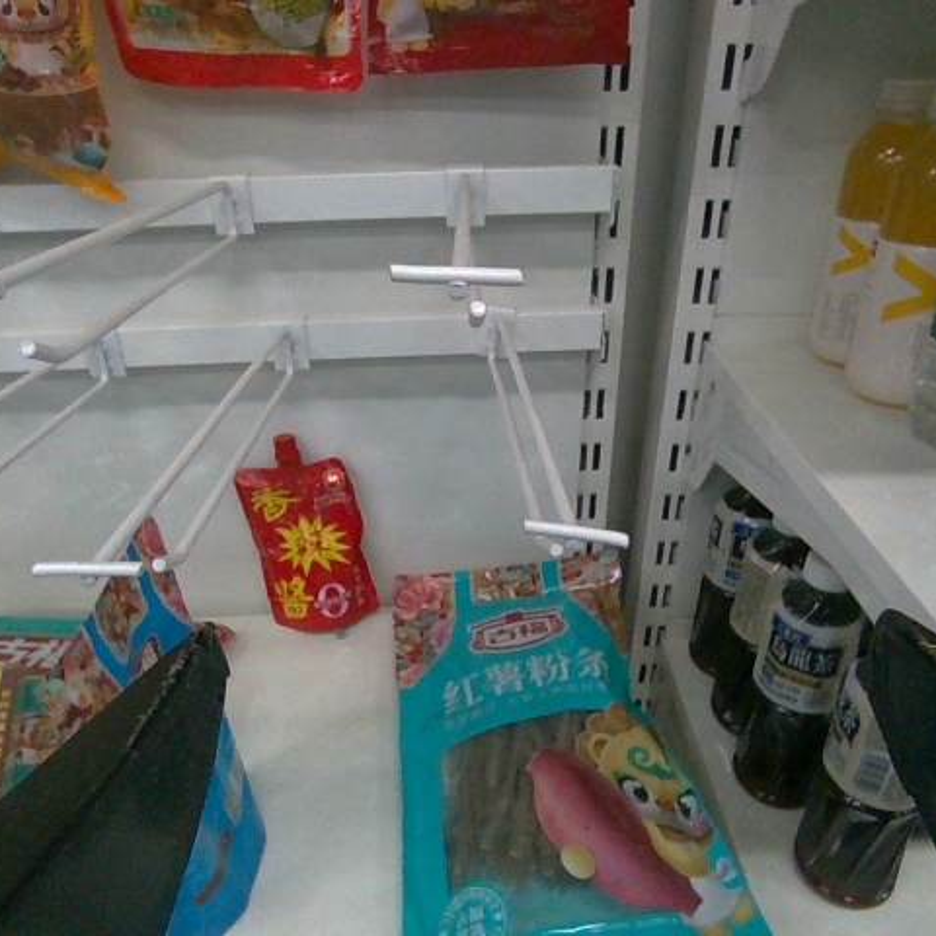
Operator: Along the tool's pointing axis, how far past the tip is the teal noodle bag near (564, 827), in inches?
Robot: 8.4 in.
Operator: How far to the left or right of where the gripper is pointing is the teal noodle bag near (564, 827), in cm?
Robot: 4.7 cm right.
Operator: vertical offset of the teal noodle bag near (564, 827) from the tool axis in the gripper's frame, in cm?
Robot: 32.9 cm down.
